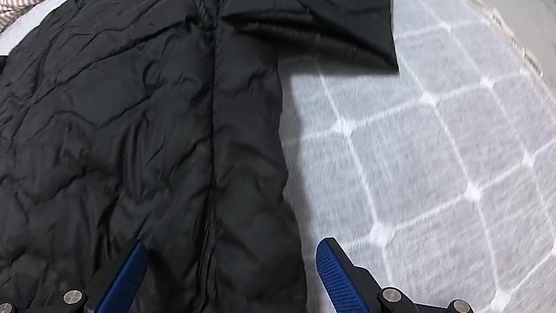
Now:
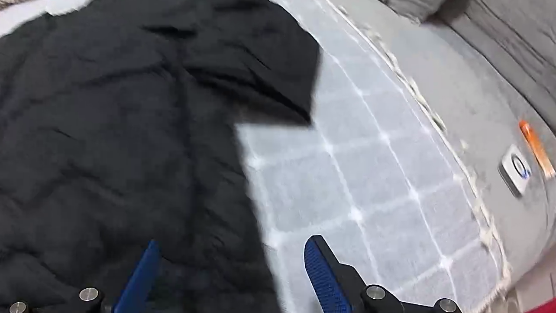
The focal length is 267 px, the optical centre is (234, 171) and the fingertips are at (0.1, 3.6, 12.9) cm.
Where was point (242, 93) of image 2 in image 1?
[302, 39]
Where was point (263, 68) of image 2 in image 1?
[323, 4]
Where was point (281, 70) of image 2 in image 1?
[348, 4]
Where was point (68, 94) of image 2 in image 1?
[90, 69]
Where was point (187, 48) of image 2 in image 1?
out of view
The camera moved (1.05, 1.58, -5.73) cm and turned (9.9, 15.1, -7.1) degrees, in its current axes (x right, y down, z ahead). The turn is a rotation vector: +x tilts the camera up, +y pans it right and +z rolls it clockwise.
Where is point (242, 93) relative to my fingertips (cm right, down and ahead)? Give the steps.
Match in image 1: (302, 39)
Lens distortion: too large to triangulate
Depth ≈ 25.6 cm
Right of the camera ≈ 0.8 cm
Down from the camera ≈ -7.7 cm
From the fingertips = (right, down, depth) - fingertips = (0.8, -7.7, 25.6) - (0.1, 3.6, 12.9) = (0.7, -11.3, 12.7) cm
Is that point where the fingertips would close? no
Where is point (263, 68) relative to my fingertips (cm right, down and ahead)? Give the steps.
Match in image 1: (323, 4)
Lens distortion: too large to triangulate
Depth ≈ 25.9 cm
Right of the camera ≈ 2.9 cm
Down from the camera ≈ -10.6 cm
From the fingertips = (right, down, depth) - fingertips = (2.9, -10.6, 25.9) - (0.1, 3.6, 12.9) = (2.8, -14.2, 13.0) cm
Is that point where the fingertips would close? no
